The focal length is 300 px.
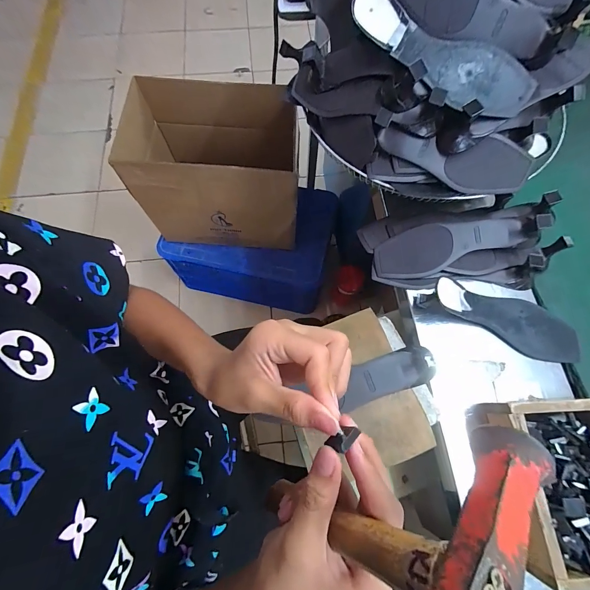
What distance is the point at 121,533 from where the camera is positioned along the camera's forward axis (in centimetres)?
24.8

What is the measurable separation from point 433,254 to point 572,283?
0.33 meters

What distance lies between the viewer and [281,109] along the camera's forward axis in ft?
2.79

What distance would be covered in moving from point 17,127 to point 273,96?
166.2 centimetres

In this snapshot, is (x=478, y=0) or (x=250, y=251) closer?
(x=478, y=0)

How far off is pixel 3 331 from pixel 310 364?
20.8 centimetres

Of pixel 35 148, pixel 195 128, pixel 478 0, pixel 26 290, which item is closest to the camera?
pixel 26 290

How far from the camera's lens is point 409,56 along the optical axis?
387 millimetres

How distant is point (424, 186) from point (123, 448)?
49.4 cm

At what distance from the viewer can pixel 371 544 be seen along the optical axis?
15.6cm

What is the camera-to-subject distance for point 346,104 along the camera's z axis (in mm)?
437

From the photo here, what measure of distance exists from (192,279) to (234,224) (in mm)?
385

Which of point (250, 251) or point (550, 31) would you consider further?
point (250, 251)

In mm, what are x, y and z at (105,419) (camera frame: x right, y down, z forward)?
(-156, 102, 248)

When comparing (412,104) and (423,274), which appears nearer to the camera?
(412,104)

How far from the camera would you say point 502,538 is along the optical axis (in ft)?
0.40

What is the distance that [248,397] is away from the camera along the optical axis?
21.6 cm

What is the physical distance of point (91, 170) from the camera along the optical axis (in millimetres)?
1551

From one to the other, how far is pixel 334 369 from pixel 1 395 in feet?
0.73

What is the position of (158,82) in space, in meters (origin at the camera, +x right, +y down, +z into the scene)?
(-0.368, -0.571, 0.814)

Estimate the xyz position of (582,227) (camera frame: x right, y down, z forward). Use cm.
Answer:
(52.8, -12.3, 55.7)

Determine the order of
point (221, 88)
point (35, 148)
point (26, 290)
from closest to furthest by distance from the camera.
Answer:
point (26, 290), point (221, 88), point (35, 148)

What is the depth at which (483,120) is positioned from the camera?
400 millimetres
